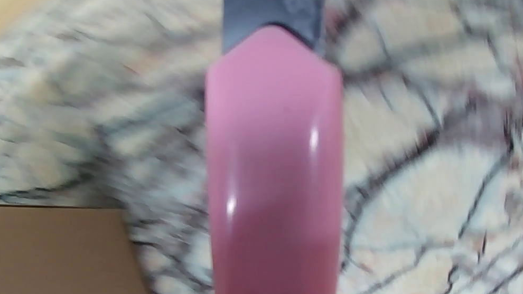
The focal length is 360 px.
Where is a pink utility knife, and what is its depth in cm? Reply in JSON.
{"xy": [273, 93], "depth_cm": 5.9}
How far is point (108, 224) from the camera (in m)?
0.258
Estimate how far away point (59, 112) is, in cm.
30.7
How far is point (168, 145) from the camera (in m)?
0.282
